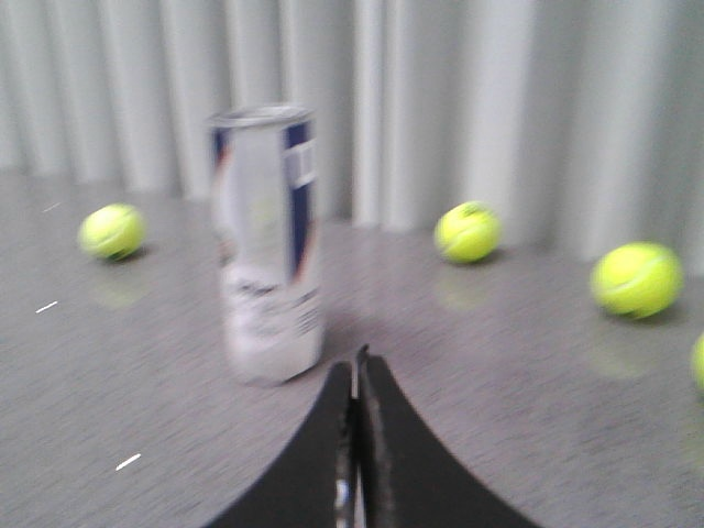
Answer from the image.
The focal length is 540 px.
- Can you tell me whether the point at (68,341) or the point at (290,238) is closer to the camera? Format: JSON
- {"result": "point at (290,238)"}
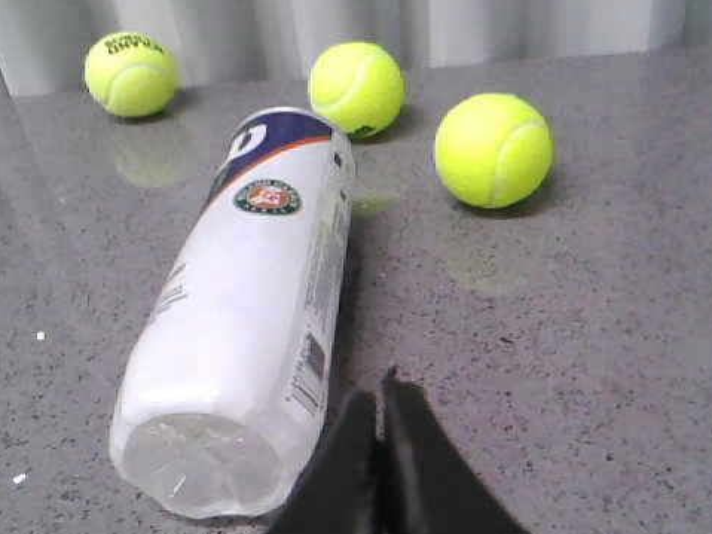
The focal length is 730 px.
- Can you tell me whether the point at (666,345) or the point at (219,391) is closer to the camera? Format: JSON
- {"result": "point at (219,391)"}
